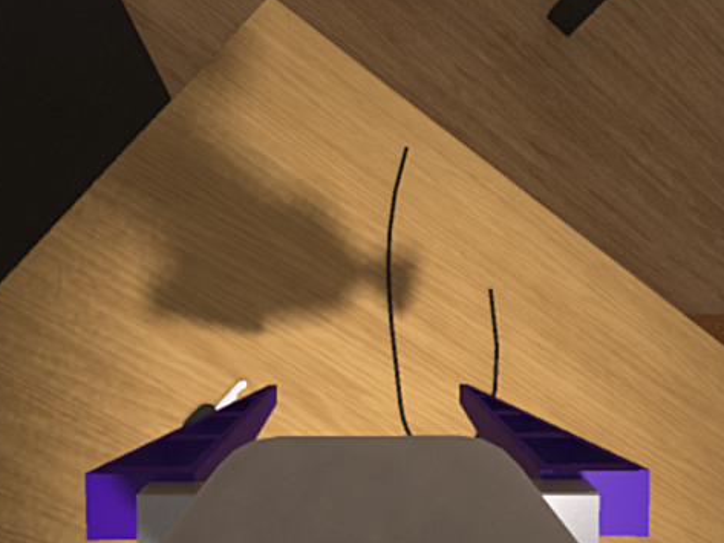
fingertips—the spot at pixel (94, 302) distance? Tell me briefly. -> 203 mm.
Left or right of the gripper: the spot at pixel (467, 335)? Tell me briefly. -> Looks like right.
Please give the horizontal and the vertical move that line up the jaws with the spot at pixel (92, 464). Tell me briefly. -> Move 182 mm left and 61 mm down to align with the spot at pixel (92, 464).
